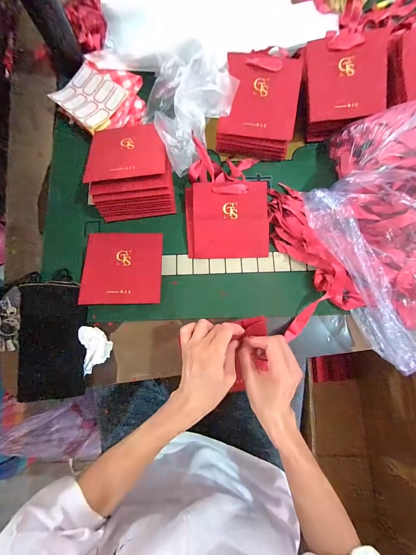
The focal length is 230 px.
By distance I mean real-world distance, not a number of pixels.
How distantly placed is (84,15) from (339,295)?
81.7 centimetres

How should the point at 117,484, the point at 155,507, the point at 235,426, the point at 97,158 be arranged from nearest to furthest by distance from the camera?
the point at 117,484, the point at 155,507, the point at 97,158, the point at 235,426

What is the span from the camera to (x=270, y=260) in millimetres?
449

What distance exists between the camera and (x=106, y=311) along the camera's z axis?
42.1 cm

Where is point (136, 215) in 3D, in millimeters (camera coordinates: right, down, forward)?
(-139, -120, 453)

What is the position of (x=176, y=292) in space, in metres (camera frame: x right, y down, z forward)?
(-0.059, 0.029, 0.433)

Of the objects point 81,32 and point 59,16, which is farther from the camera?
point 81,32

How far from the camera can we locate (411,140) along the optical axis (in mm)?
340

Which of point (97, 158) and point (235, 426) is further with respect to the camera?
point (235, 426)

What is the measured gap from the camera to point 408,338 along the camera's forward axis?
34.9cm

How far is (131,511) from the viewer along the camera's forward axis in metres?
0.332

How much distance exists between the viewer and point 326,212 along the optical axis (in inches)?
14.92

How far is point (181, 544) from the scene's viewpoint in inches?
10.21

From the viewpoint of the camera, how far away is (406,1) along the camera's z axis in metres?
0.565

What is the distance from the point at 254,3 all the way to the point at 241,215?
0.566 meters

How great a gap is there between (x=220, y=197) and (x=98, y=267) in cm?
25.9

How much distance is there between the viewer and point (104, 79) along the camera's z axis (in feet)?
1.603

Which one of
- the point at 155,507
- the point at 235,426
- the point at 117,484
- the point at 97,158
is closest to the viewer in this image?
the point at 117,484

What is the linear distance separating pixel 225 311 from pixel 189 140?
0.325m

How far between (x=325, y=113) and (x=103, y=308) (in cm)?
55.7

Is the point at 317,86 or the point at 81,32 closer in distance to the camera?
the point at 317,86

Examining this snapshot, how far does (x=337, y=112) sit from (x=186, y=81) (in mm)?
288

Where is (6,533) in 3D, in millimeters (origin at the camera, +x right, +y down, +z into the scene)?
(-212, 269, 247)
